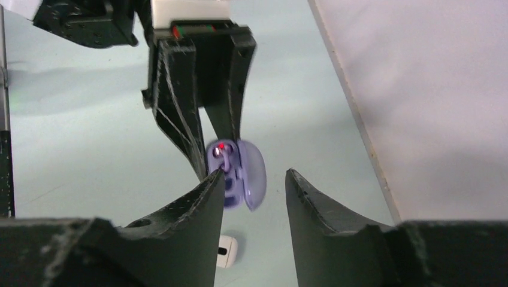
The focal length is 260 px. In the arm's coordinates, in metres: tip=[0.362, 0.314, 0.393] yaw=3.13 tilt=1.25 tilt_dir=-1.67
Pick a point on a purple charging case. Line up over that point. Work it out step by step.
Purple charging case: pixel (245, 174)
Where the gripper would land: (206, 219)
Gap right in the image: about 0.008 m
Gap up in the image: about 0.014 m
Image right, in the arm's axes = (cos(yaw), sin(yaw)) = (cos(3.13), sin(3.13)) = (-1.000, 0.012)
Image up, in the arm's axes = (-sin(yaw), cos(yaw)) = (-0.012, -1.000)
Move = gap right * image right + gap up * image up = 0.008 * (-1.000, 0.012) + 0.014 * (-0.012, -1.000) = (-0.008, -0.014) m
Goal = tip + move = (0.362, 0.314) + (-0.008, -0.014) = (0.354, 0.300) m
Distance to move = sqrt((-0.008)^2 + (-0.014)^2) = 0.016 m
Lined up to begin with (within 0.02 m)? 0.016 < 0.02, so yes
